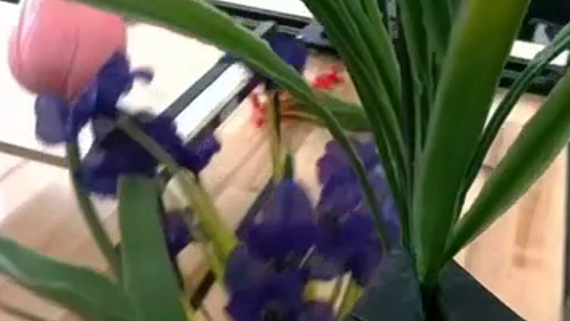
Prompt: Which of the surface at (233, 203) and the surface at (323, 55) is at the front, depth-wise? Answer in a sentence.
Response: Measured from the camera, the closer of the surface at (233, 203) and the surface at (323, 55) is the surface at (233, 203).

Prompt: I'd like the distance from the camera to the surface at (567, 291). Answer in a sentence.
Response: The camera's distance to the surface at (567, 291) comes out to 43.9 cm.

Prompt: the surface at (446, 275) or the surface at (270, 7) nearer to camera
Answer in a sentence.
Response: Between the surface at (446, 275) and the surface at (270, 7), the one more in the foreground is the surface at (446, 275).

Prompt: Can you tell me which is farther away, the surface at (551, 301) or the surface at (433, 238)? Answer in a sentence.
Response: Comparing the surface at (433, 238) and the surface at (551, 301), the more distant object is the surface at (551, 301).

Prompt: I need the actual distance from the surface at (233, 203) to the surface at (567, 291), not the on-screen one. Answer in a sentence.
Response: As the crow flies, the surface at (233, 203) to the surface at (567, 291) is 34.6 cm.

